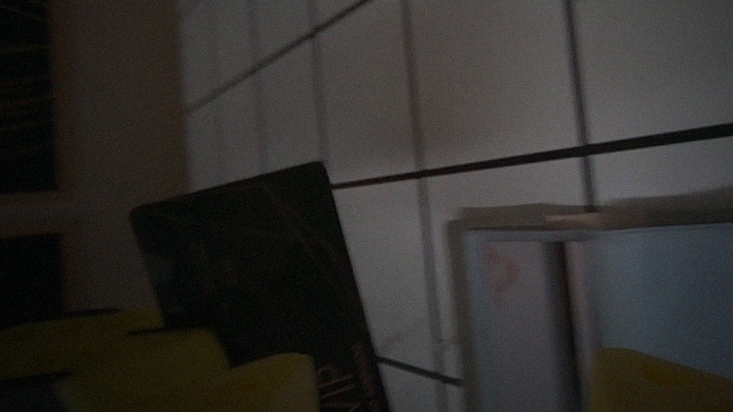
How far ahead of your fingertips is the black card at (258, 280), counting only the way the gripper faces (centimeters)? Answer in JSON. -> {"value_cm": 6.2}
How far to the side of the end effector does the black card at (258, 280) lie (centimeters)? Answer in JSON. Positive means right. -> {"right_cm": -5.3}
